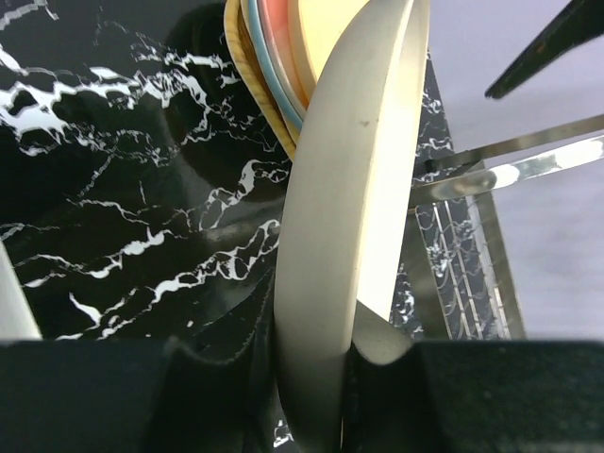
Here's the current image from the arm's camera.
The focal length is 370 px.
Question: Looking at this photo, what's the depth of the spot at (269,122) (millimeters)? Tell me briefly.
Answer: Along the camera's viewing axis, the spot at (269,122) is 315 mm out.

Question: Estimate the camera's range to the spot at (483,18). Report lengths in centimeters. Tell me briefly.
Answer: The depth of the spot at (483,18) is 61.8 cm.

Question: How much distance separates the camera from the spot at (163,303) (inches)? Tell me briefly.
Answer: In camera coordinates, the spot at (163,303) has a depth of 9.7 in.

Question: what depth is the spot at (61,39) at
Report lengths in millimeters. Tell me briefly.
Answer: In this image, the depth of the spot at (61,39) is roughly 223 mm.

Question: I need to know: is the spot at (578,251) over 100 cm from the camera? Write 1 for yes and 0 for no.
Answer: 0

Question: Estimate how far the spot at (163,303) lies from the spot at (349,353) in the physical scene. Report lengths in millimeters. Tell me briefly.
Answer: From the spot at (349,353) to the spot at (163,303) it is 199 mm.

